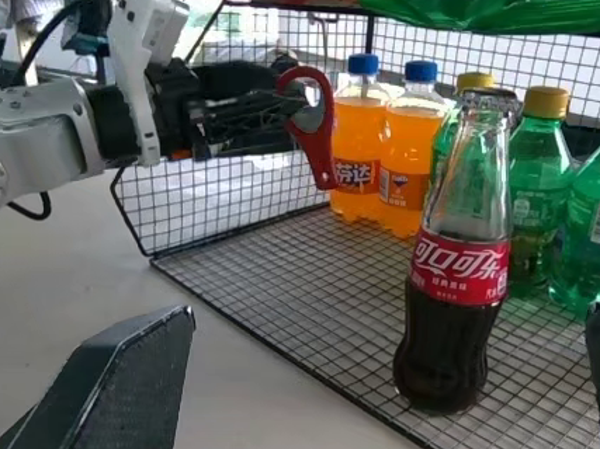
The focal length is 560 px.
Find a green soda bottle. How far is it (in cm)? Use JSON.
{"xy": [538, 150], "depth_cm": 39.1}
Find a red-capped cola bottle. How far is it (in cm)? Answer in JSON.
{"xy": [460, 257], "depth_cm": 27.3}
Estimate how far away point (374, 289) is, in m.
0.439
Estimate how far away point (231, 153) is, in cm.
39.4
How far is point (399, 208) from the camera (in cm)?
51.2
